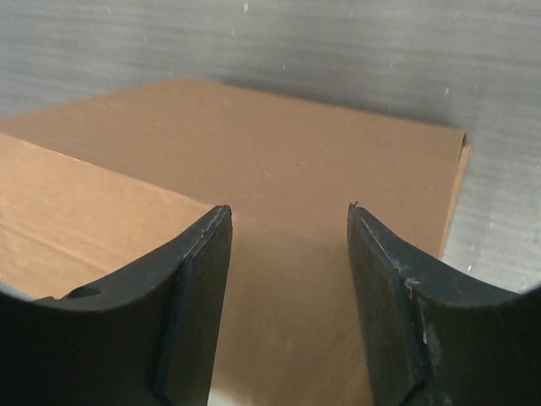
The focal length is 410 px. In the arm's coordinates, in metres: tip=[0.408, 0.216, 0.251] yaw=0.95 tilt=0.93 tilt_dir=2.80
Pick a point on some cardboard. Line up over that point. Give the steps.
Cardboard: pixel (81, 186)
Going straight down, the gripper lands at: (318, 202)
Error right in the picture ≈ -0.111 m
Error up in the picture ≈ 0.007 m
Picture right, in the arm's axes = (cos(yaw), sin(yaw)) = (cos(0.95), sin(0.95)) = (0.582, 0.813)
Picture up, in the arm's axes = (-sin(yaw), cos(yaw)) = (-0.813, 0.582)
Move = error right × picture right + error up × picture up = -0.111 × (0.582, 0.813) + 0.007 × (-0.813, 0.582) = (-0.070, -0.086) m
Target = tip + move = (0.408, 0.216) + (-0.070, -0.086) = (0.338, 0.130) m
Length of the move = √((-0.070)² + (-0.086)²) = 0.111 m
Lined up to begin with (within 0.02 m)? 0.111 ≥ 0.02, so no
